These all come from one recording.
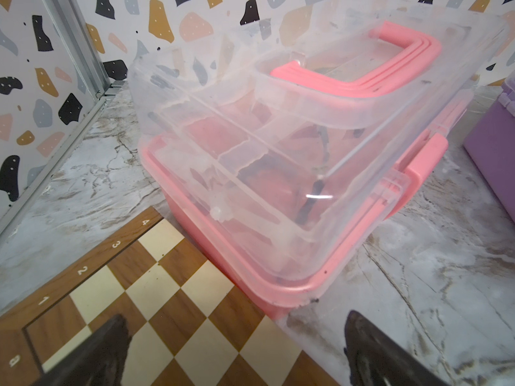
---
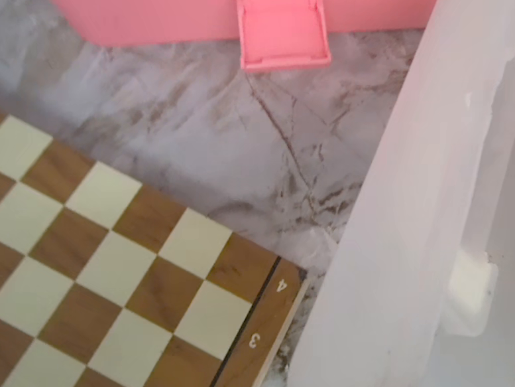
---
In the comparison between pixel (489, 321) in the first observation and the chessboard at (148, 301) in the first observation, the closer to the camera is the chessboard at (148, 301) in the first observation.
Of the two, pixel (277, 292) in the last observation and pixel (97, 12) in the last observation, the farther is pixel (97, 12) in the last observation.
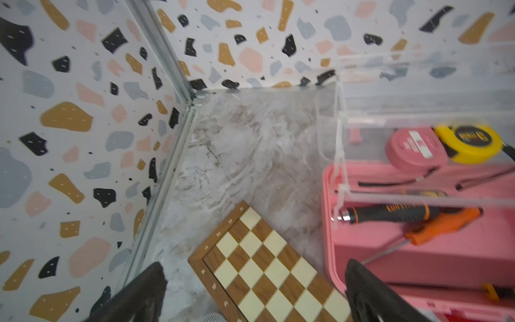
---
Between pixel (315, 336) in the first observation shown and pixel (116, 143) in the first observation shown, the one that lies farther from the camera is pixel (116, 143) in the first observation shown.
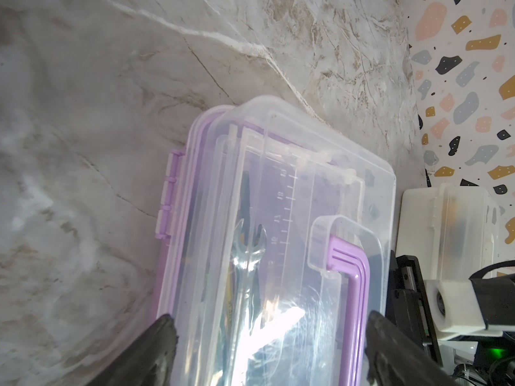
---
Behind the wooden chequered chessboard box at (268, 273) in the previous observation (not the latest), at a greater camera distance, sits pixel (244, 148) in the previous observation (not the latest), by 5.6 inches.
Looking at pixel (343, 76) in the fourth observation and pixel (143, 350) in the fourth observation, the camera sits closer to pixel (143, 350) in the fourth observation.
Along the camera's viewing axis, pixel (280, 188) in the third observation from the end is 10.6 inches out.
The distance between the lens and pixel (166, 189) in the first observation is 5.5 inches.
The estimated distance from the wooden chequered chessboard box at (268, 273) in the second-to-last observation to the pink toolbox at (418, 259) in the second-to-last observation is 8.4 inches.
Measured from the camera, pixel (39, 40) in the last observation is 6.1 inches away.
